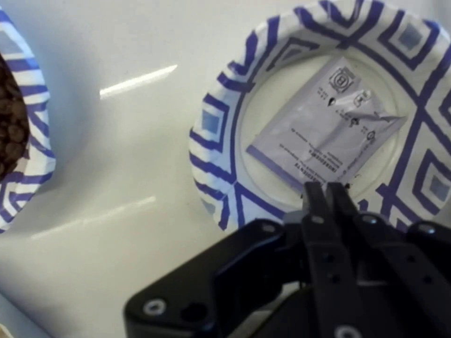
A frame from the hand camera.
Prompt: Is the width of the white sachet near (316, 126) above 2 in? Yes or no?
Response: yes

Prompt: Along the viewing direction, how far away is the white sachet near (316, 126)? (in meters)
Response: The camera is 0.201 m from the white sachet near (316, 126).

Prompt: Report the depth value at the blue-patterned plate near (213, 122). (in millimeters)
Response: The blue-patterned plate near (213, 122) sits about 171 mm away.

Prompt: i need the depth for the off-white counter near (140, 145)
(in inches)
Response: Roughly 8.2 in from the viewpoint.

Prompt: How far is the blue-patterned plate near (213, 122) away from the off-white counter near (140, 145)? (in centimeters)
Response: About 6.2 cm apart.

